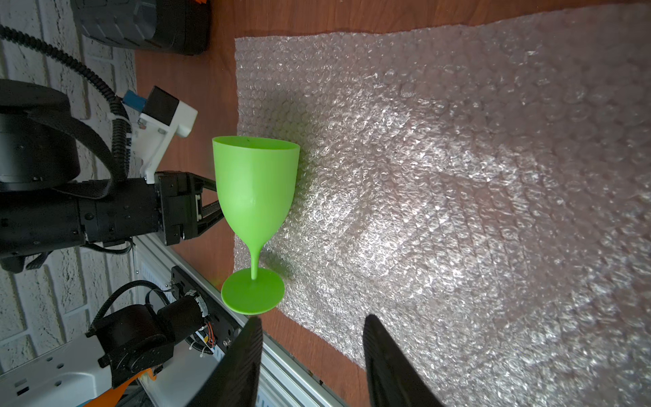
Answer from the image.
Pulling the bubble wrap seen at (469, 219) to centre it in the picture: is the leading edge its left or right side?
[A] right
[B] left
B
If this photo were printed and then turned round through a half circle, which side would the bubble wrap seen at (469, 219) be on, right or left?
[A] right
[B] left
B
